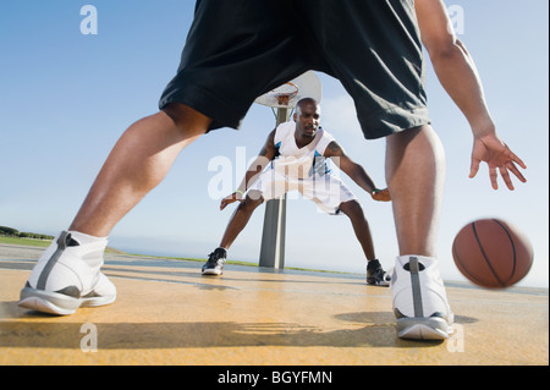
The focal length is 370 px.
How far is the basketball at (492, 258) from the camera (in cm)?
150.9
